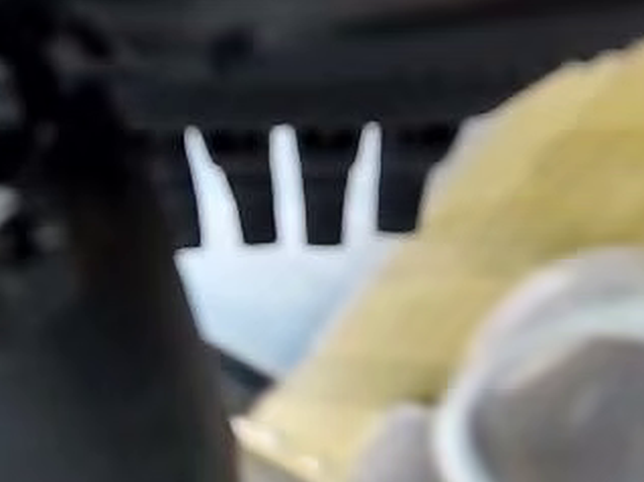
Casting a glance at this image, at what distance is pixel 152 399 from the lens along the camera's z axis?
0.07 m

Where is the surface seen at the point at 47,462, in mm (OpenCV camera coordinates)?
(-31, 25, 68)

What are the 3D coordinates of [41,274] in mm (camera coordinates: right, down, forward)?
(-28, 3, 61)

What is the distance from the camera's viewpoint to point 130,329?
0.07 meters

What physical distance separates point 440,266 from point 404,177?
187 mm

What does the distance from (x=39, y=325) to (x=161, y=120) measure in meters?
0.03

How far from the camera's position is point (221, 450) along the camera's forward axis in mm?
86

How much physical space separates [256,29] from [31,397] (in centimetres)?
4.5

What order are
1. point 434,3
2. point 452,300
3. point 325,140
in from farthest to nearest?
point 452,300 → point 325,140 → point 434,3

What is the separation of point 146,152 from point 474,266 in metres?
0.24

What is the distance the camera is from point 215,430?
85 millimetres

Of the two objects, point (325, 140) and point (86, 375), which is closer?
point (86, 375)

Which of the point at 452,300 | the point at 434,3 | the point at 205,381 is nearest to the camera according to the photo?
the point at 434,3

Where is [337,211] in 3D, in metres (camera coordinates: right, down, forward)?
(0.004, -0.008, 0.174)

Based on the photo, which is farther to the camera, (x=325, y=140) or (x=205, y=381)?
(x=325, y=140)

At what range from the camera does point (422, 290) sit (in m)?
0.31

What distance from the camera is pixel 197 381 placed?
0.08 m

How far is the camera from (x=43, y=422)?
0.07 meters

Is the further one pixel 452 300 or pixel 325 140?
pixel 452 300

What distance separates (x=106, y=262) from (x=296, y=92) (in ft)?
0.09

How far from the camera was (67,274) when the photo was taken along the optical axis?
6.3cm

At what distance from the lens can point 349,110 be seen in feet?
0.22

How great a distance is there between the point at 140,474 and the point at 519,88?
63 millimetres
